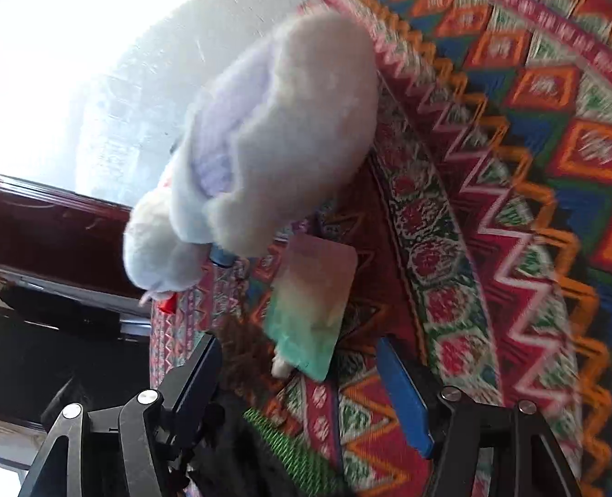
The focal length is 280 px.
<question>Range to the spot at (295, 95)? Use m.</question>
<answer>Close to 0.105 m.</answer>
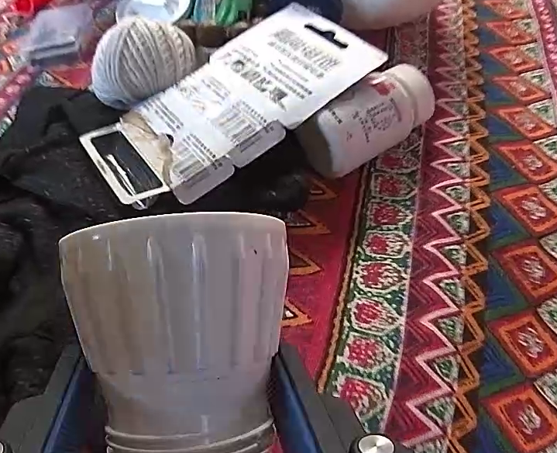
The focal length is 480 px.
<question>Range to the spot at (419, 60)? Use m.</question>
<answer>Close to 0.342 m.</answer>
